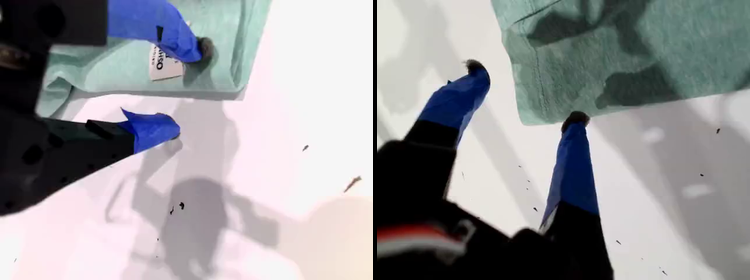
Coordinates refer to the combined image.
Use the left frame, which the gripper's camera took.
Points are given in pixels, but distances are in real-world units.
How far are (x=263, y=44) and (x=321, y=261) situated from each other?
0.257 feet

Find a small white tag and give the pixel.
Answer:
[166,66]

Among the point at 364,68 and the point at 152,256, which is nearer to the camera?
the point at 364,68

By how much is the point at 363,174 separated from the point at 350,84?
0.028 metres

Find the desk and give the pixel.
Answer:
(303, 87)

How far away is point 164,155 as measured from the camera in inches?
4.39

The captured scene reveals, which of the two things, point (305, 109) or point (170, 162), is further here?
point (170, 162)

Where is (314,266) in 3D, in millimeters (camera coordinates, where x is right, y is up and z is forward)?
(40, -39, 72)

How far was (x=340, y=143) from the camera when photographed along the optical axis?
72 mm

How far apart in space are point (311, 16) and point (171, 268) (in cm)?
11.5

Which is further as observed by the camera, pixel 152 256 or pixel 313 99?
pixel 152 256

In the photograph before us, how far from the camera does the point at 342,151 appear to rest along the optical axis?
2.79 inches

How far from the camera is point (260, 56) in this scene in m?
0.090

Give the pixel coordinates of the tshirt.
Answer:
(117, 64)

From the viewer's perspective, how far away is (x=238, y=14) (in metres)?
0.088

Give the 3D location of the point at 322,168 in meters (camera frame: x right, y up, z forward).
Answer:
(0.043, -0.008, 0.073)

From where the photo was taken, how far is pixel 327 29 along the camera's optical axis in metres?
0.077

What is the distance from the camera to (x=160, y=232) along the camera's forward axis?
0.356ft

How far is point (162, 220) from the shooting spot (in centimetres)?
10.8
